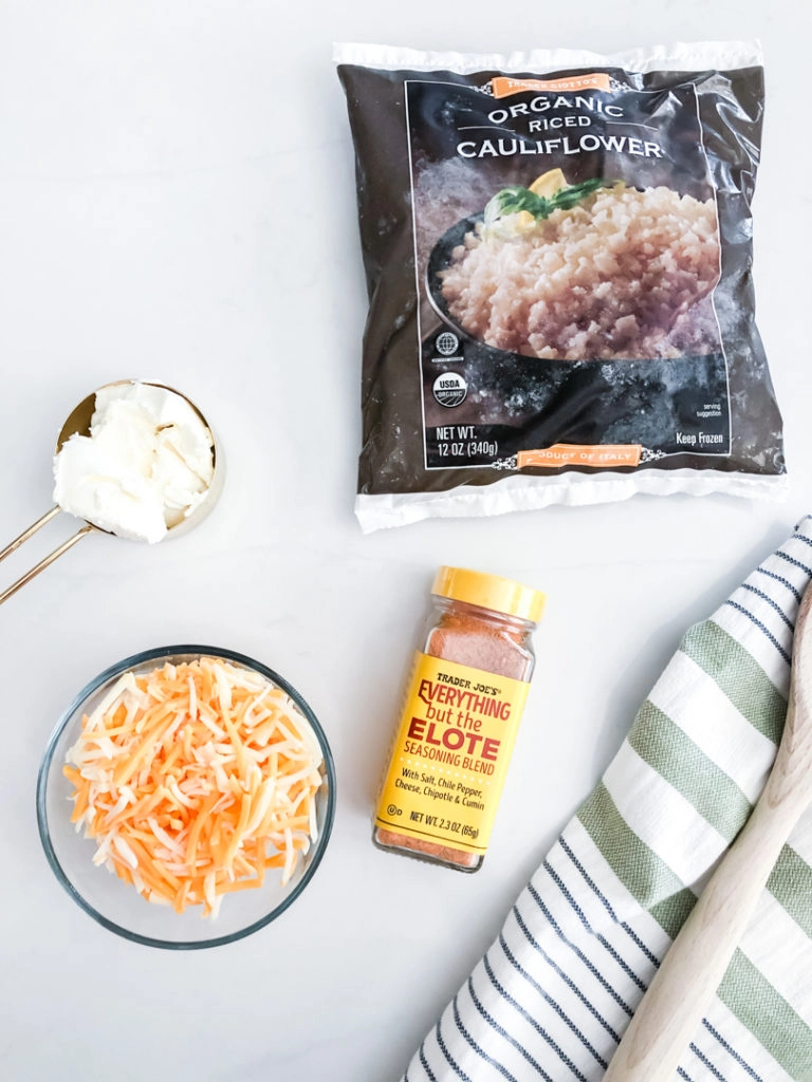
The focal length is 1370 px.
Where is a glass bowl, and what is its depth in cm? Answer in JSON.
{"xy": [124, 895], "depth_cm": 53.0}
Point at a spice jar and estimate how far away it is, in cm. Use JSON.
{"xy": [459, 719], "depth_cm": 52.7}
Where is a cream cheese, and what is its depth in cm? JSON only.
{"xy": [136, 462], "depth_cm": 52.4}
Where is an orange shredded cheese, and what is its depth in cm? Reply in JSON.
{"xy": [195, 782], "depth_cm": 50.0}
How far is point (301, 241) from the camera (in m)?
0.574
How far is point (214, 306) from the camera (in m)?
0.569
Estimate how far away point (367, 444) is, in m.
0.560
